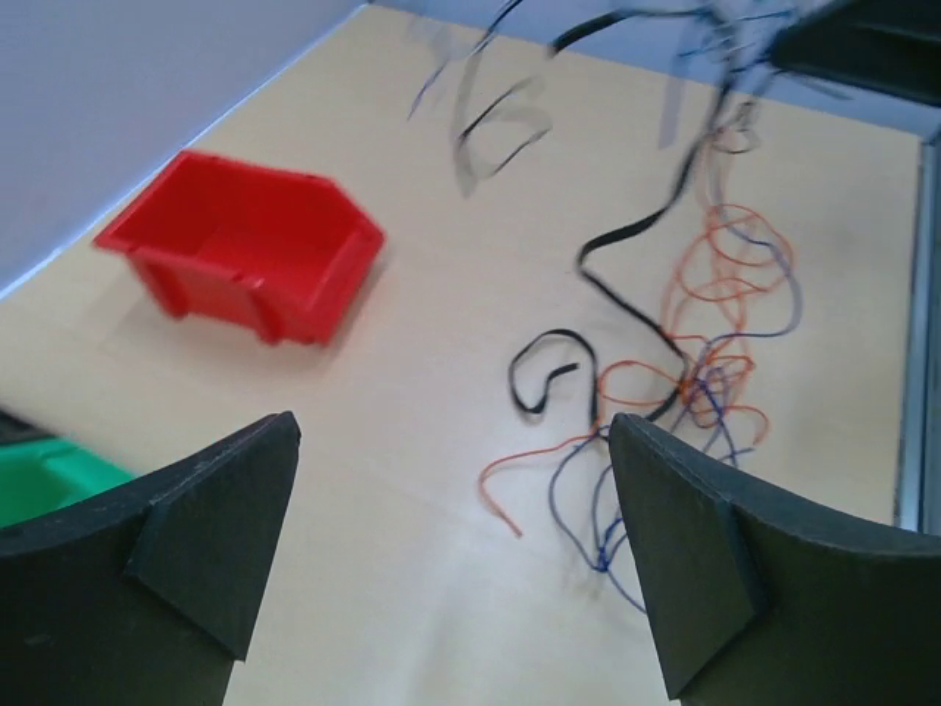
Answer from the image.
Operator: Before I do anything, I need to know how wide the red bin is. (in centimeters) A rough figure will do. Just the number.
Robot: 13
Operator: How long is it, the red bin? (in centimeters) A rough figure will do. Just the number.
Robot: 19
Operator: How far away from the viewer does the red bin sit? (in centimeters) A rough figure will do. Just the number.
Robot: 52
